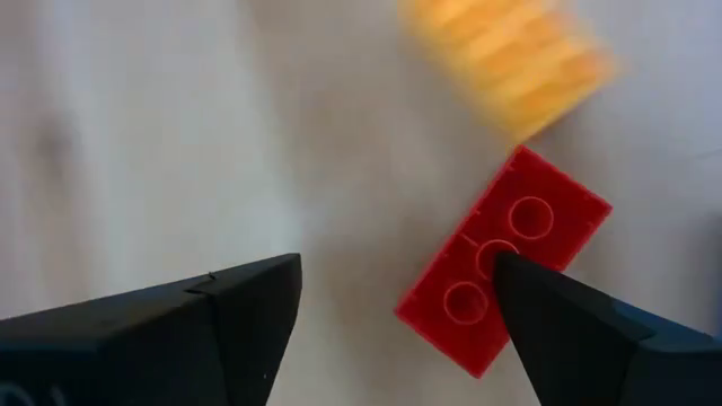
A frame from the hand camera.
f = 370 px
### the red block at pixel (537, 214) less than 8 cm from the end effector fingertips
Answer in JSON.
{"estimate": true}

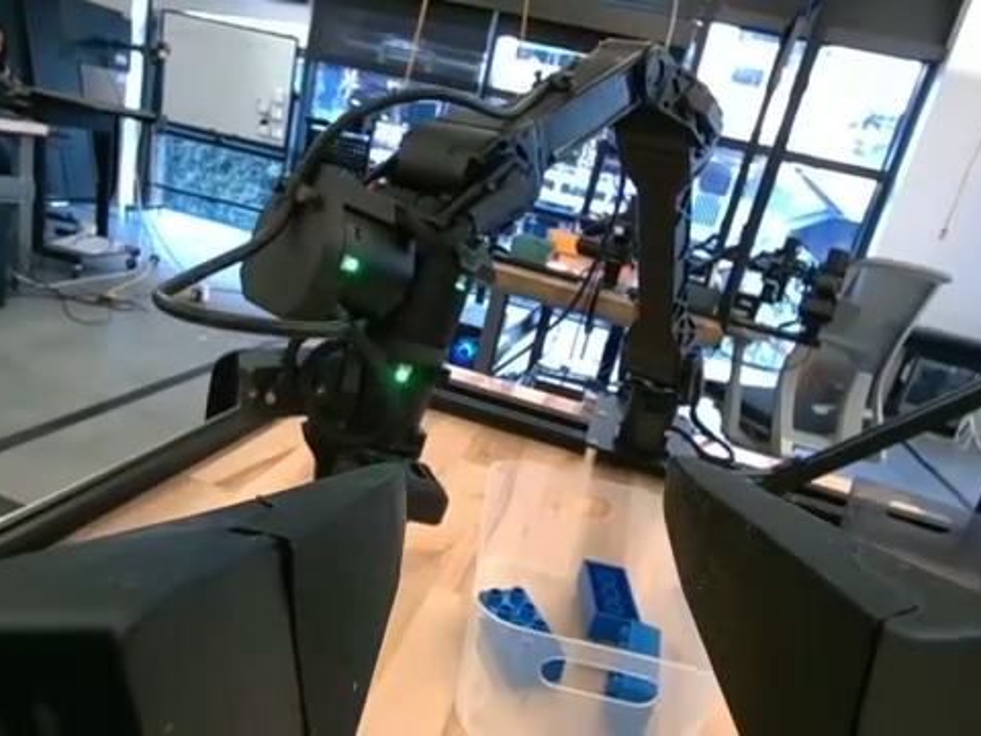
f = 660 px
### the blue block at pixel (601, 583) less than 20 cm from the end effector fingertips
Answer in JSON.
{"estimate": false}

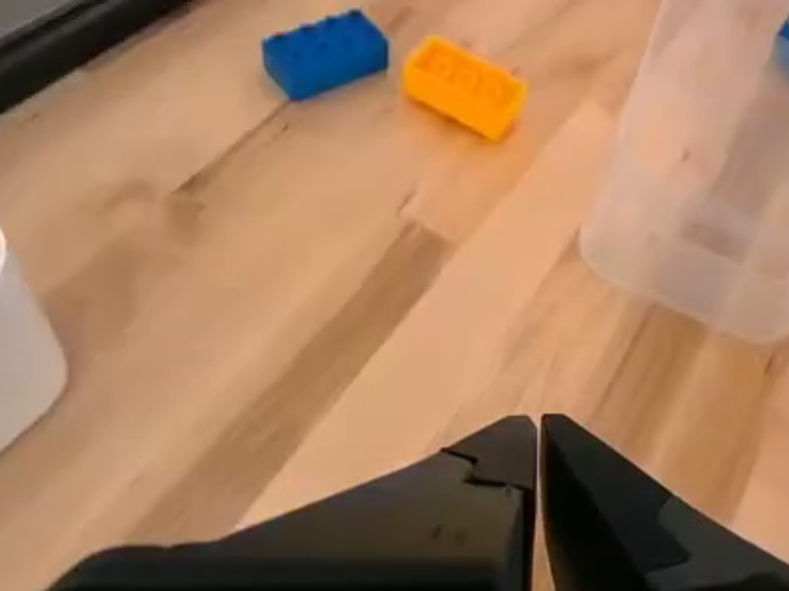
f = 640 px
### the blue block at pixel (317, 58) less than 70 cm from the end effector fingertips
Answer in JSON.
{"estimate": true}

